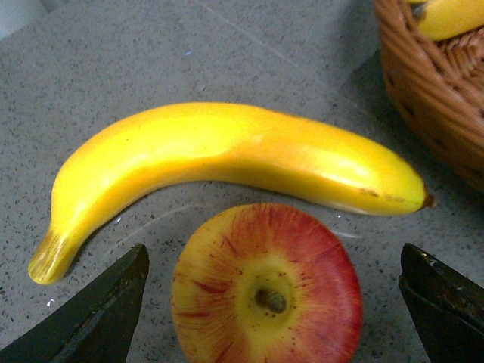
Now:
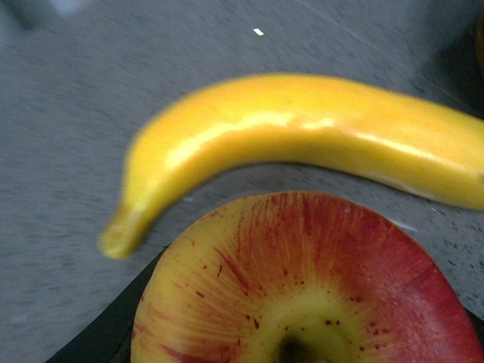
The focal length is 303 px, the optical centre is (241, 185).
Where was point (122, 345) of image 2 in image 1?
on the gripper
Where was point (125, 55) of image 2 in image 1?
[58, 81]
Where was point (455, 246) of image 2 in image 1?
[356, 248]
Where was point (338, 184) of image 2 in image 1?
[255, 199]
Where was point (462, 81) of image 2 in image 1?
[369, 94]
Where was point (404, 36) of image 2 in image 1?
[321, 53]
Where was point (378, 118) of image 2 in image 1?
[275, 141]
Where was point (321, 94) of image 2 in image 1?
[225, 121]
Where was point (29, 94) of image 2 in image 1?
out of view
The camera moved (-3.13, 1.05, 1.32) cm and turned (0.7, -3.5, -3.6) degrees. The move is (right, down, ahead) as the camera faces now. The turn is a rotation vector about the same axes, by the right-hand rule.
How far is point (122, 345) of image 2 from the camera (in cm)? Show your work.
Match in image 1: it moves with the camera, so can't triangulate
Depth ≈ 6.3 cm
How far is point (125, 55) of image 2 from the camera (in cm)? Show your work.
Match in image 1: (58, 81)
Lens distortion: small
Without the rotation = (58, 81) rotated by (-0.7, 3.5, 3.6) degrees = (89, 78)
Parallax in x = 89 - 125 = -36 px
Pixels from centre = 89 - 241 = -152 px
Depth = (focal length * move right - pixels from centre * move ahead) / parallax = (303 * (-3.13) - (-152) * 1.32) / (-36) = (-948.39 - (-200.64)) / (-36) = -747.75 / (-36) = 20.8 cm
